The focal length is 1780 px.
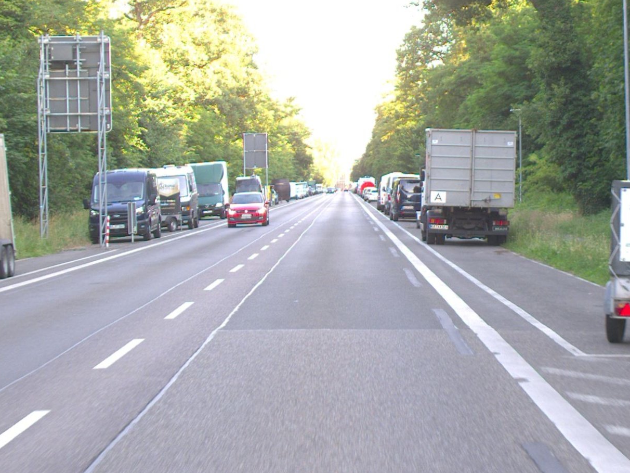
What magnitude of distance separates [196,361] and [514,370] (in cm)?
287

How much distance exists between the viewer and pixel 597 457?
10.5 m

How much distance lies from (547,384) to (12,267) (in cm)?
2112

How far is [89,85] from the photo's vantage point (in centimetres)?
5461

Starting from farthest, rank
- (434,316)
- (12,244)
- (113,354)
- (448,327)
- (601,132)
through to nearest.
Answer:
1. (601,132)
2. (12,244)
3. (434,316)
4. (448,327)
5. (113,354)

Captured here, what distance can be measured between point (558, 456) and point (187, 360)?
20.3 feet

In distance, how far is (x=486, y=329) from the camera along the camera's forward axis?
19.6m

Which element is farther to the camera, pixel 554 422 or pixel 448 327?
pixel 448 327

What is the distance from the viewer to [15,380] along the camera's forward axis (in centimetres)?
1491

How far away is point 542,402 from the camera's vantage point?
13.2 meters

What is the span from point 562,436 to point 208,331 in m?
8.65

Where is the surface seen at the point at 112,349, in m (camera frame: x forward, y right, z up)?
(17.50, -1.98, -1.10)

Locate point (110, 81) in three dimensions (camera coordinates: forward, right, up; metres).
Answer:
(54.84, -6.27, 4.73)

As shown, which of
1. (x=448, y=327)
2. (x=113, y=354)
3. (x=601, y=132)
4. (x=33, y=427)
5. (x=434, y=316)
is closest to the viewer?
(x=33, y=427)

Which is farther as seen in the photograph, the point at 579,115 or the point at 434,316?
the point at 579,115

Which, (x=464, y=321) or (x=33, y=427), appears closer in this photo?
(x=33, y=427)

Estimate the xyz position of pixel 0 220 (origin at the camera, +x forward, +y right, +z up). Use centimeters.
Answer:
(3381, -594, 29)

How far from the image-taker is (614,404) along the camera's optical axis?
13175 millimetres

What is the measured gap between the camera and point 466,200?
4745cm

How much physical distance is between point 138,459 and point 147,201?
46704 mm

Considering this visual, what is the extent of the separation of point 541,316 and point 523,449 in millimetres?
10783

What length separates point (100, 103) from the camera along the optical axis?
5464cm

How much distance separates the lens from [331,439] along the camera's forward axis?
1121 cm
